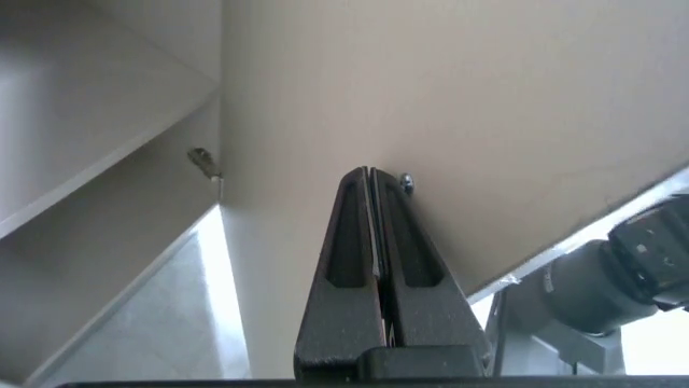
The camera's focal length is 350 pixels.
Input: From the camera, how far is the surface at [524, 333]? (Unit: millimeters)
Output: 368 millimeters
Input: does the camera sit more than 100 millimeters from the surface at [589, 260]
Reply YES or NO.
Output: YES
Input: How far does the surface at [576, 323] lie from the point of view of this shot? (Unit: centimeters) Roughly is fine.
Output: 36 centimeters
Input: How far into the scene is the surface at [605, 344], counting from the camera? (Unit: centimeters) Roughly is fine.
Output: 36 centimeters
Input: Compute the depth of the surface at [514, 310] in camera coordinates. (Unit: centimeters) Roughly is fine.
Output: 38 centimeters
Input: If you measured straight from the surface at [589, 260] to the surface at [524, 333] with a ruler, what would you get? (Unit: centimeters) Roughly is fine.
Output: 10 centimeters
